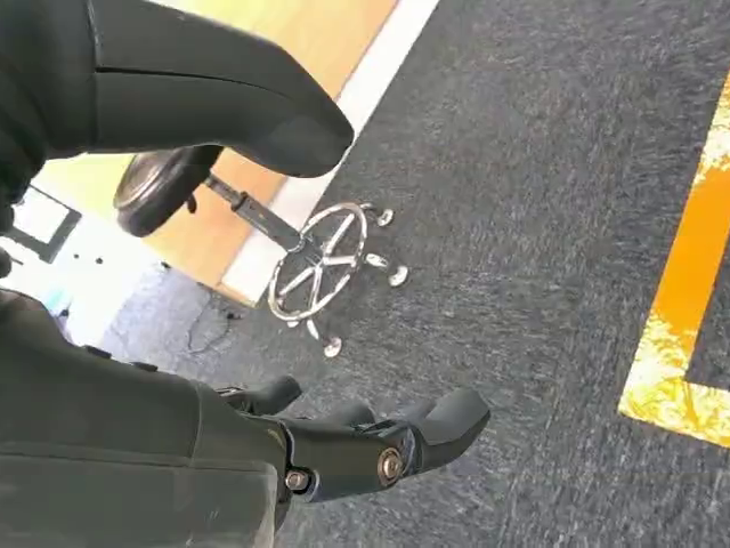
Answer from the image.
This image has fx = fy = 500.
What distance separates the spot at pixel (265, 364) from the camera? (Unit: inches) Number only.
46.1

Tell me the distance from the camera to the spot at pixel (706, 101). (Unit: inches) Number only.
28.2

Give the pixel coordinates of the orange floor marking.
(699, 275)

